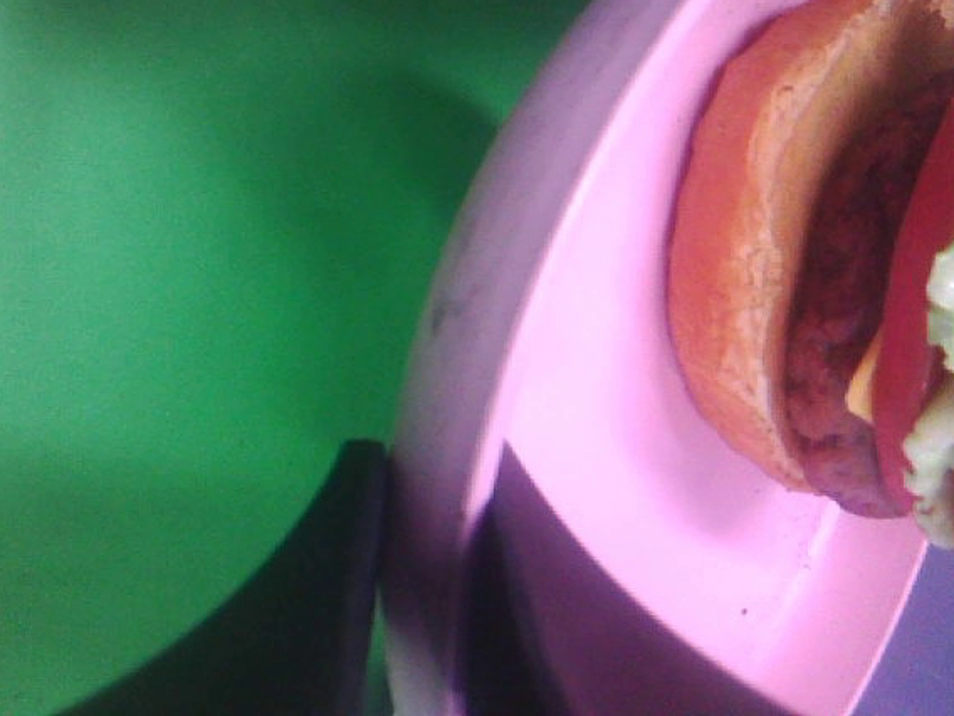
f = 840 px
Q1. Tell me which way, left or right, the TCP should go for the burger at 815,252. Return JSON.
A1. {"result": "right"}

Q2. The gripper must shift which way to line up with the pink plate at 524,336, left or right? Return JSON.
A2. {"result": "right"}

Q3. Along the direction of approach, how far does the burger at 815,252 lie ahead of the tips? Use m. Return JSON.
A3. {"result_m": 0.037}

